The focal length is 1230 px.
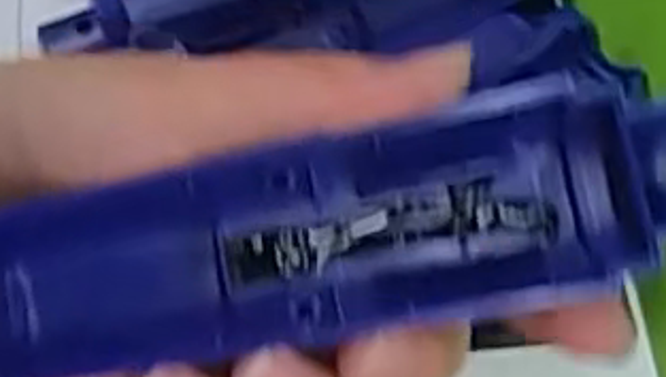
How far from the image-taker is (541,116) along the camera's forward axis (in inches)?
9.06

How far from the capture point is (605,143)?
23.1cm

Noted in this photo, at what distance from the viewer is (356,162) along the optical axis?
0.775 ft

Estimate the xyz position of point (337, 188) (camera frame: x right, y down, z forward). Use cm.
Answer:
(0.1, 0.0, 24.0)

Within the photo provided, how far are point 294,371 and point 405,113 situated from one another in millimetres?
52

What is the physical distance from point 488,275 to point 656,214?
3.2 cm

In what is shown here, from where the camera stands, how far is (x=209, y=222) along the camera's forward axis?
23.6 cm

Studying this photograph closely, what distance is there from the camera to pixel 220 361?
22.8 centimetres

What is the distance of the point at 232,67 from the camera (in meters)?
0.233

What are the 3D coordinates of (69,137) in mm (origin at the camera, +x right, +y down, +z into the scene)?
(-51, -10, 234)

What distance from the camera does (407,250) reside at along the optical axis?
242 millimetres

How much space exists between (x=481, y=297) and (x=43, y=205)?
0.275ft

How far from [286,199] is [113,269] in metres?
0.037

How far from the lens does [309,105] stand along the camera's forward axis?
0.751 feet

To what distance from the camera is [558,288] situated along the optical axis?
22.8 centimetres

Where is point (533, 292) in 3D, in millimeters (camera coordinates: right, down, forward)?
(37, 19, 229)

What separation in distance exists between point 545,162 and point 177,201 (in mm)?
71
